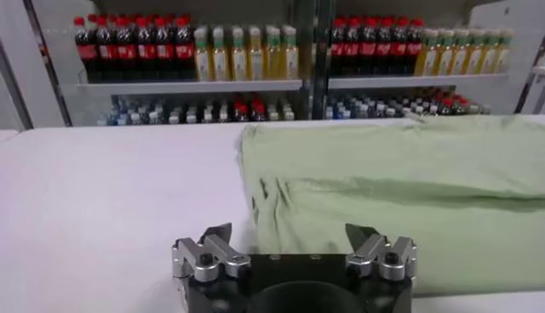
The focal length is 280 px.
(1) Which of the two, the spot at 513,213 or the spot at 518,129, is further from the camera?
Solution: The spot at 518,129
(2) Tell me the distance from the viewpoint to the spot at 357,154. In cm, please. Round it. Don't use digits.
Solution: Forty centimetres
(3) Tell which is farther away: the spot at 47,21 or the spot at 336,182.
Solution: The spot at 47,21
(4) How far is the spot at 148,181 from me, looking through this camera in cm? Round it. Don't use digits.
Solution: Thirty-four centimetres
